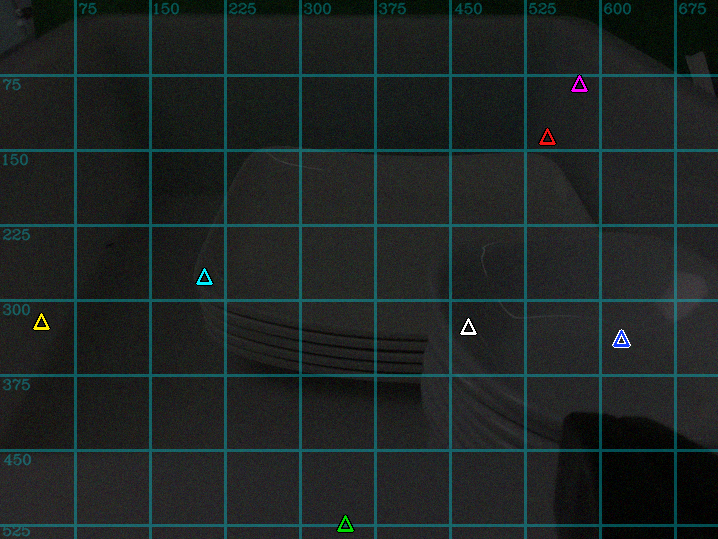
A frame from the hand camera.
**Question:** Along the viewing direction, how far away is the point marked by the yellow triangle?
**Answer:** 402 mm

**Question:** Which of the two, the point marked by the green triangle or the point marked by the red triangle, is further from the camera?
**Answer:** the point marked by the red triangle

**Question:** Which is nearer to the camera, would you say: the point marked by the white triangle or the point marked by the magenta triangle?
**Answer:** the point marked by the white triangle

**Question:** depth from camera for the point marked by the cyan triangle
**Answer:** 384 mm

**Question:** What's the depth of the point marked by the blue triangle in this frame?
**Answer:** 283 mm

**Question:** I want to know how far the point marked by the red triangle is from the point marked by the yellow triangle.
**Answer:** 393 mm

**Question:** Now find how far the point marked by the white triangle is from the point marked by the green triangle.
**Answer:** 147 mm

